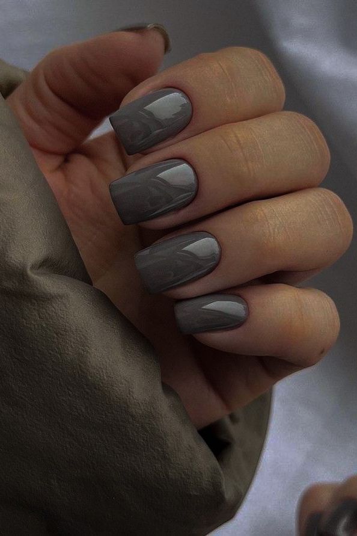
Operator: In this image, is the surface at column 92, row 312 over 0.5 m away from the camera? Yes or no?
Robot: No.
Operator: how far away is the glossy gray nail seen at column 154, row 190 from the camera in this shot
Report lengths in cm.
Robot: Its depth is about 20 cm.
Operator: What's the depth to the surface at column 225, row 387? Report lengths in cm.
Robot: The surface at column 225, row 387 sits about 23 cm away.
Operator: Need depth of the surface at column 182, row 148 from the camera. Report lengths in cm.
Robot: Roughly 20 cm.
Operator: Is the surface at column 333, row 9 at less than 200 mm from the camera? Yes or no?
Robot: No.
